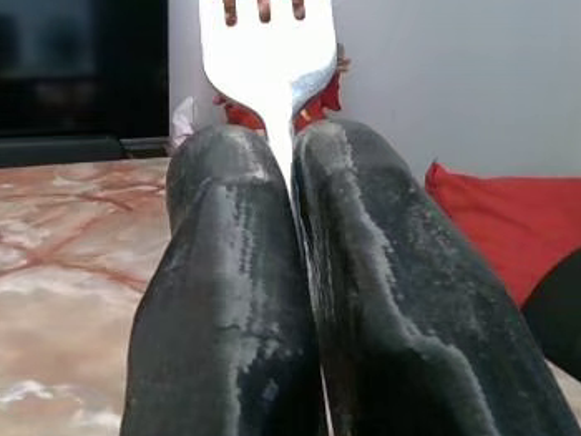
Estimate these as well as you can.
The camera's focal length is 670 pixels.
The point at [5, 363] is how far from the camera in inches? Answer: I'd estimate 15.8 in.
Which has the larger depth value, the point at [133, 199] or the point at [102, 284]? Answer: I think the point at [133, 199].
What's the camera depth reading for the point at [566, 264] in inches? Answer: Looks like 31.1 in.
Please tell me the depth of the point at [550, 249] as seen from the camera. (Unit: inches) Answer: The point at [550, 249] sits about 37.1 in away.
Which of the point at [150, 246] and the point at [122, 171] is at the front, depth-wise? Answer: The point at [150, 246], by the look of it.
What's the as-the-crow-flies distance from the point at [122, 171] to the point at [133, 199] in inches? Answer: I'd say 4.9 in.
